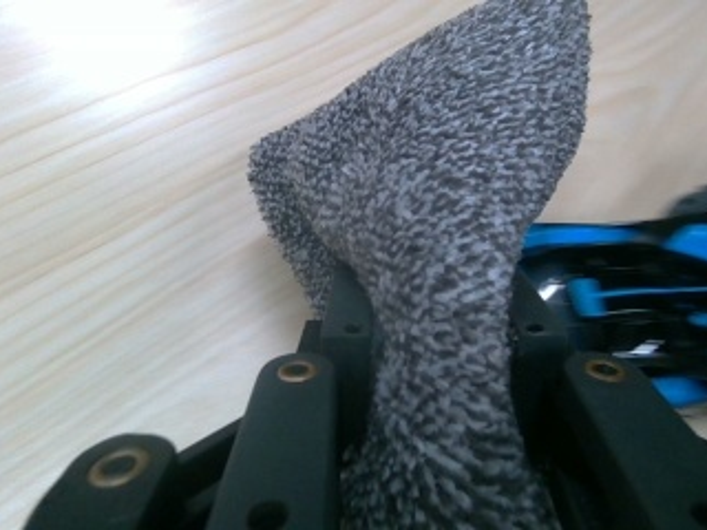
The camera's distance to the spot at pixel column 657, row 98 is greater than its distance to the spot at pixel column 199, row 241 by 69 millimetres.
The range from the camera to the grey speckled cloth located at column 440, row 210 is 74 millimetres.
The estimated distance from the grey speckled cloth located at column 440, row 210 to the spot at pixel column 445, row 224 is 3 millimetres.
